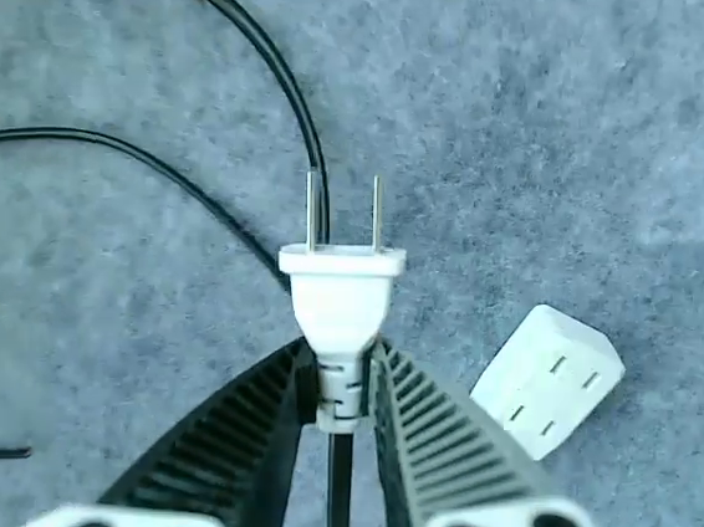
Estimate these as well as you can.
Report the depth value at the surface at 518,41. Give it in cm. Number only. 17.0
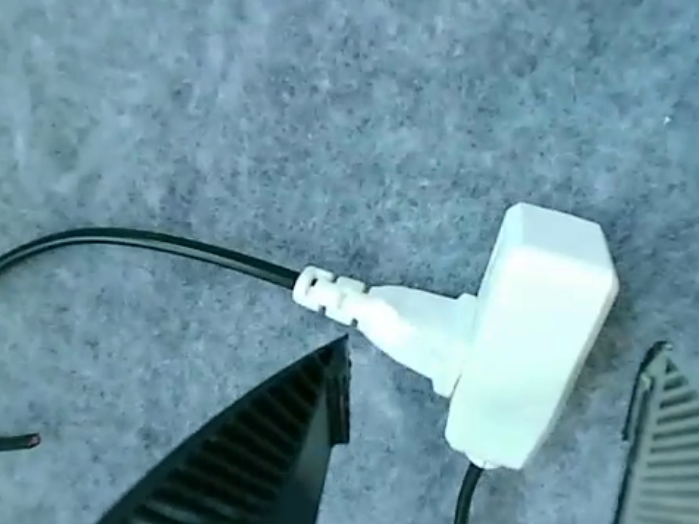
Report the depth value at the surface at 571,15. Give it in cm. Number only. 12.7
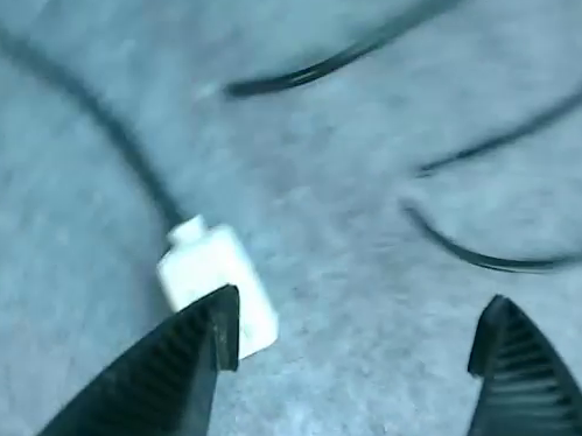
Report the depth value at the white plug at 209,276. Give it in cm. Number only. 19.5
